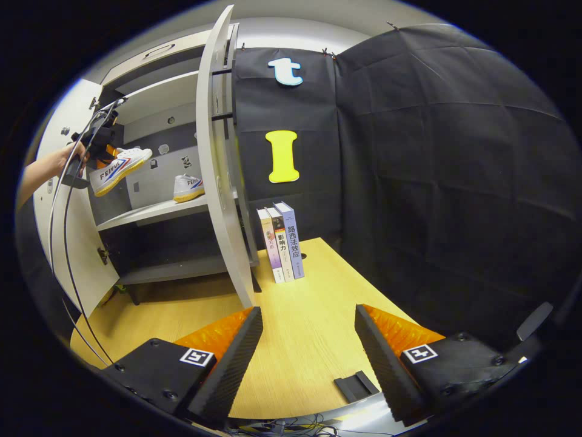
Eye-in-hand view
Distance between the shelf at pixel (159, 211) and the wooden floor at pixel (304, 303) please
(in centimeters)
47 centimeters
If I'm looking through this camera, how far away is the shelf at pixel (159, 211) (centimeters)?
42 centimeters
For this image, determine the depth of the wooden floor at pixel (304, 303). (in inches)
18 inches
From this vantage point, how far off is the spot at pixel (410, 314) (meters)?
0.68 meters
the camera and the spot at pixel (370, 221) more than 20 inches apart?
Yes
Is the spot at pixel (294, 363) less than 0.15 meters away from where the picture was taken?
No
